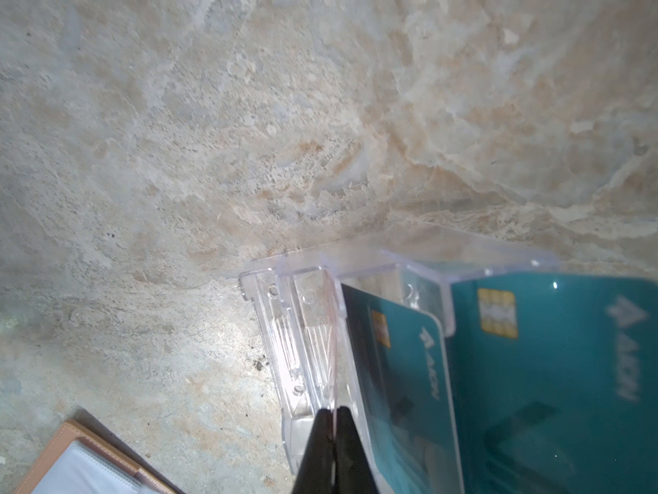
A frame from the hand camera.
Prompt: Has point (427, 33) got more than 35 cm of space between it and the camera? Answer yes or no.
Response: No.

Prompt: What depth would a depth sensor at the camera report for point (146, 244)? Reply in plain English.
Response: Roughly 16.6 cm.

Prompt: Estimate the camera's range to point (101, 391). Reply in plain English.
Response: I'd say 18.3 cm.

